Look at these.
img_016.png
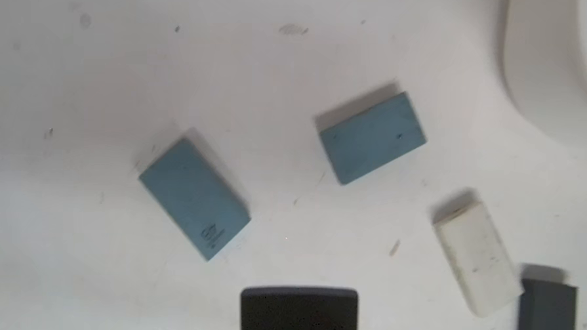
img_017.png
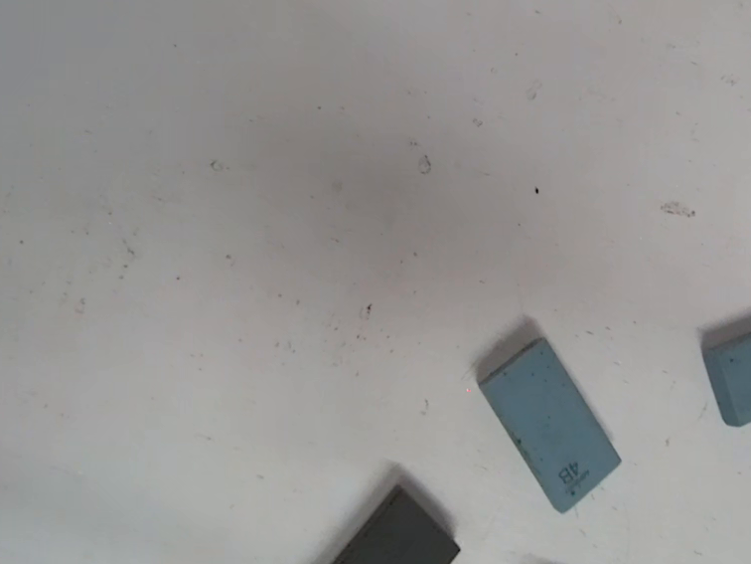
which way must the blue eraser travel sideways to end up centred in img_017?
Left
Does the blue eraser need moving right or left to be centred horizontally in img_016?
Right
